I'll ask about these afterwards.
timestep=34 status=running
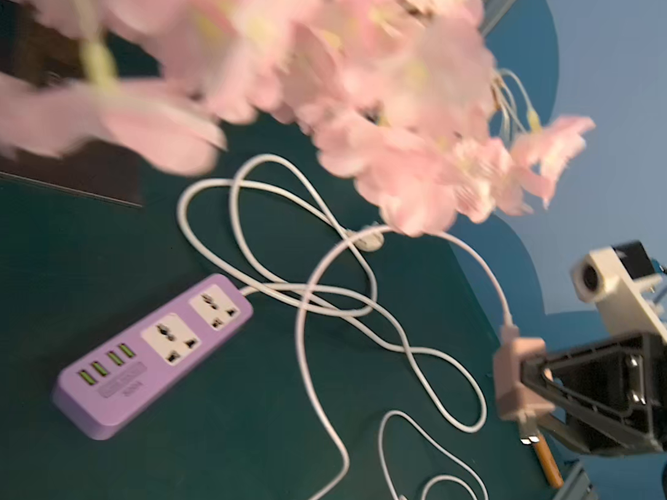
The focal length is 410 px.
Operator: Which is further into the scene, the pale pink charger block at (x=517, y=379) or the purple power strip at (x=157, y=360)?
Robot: The purple power strip
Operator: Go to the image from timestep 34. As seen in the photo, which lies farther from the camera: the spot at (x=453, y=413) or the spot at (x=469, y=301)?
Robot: The spot at (x=469, y=301)
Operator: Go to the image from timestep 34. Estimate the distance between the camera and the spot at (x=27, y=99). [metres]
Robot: 0.10 metres
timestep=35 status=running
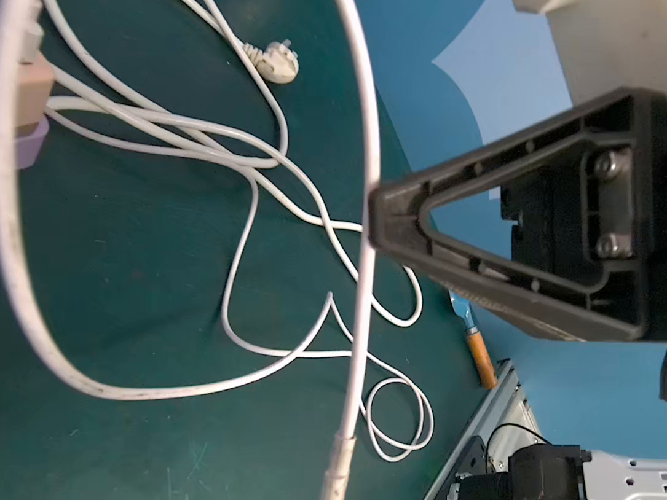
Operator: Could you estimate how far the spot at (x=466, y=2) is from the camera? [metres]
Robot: 0.60 metres
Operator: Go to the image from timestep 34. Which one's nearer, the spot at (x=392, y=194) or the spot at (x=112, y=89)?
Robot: The spot at (x=112, y=89)
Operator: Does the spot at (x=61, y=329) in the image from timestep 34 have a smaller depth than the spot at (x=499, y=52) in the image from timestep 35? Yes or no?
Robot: Yes
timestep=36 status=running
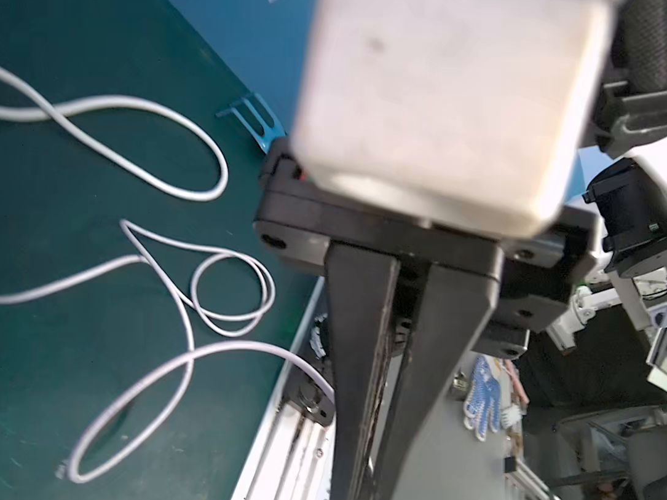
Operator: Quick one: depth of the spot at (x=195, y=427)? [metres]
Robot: 0.37 metres
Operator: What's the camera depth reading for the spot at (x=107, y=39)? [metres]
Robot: 0.50 metres
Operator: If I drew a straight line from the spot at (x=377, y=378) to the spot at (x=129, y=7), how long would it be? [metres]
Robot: 0.55 metres
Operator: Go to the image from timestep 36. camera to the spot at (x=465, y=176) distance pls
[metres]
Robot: 0.05 metres
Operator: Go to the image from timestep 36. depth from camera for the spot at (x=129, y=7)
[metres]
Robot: 0.54 metres
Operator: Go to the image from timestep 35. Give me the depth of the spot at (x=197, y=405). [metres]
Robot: 0.28 metres
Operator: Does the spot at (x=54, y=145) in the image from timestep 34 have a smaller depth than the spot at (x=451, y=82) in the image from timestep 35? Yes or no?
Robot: Yes
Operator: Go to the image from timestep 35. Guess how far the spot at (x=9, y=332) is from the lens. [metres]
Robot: 0.23 metres
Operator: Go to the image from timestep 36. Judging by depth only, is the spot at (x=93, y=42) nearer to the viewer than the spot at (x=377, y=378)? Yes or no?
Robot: No
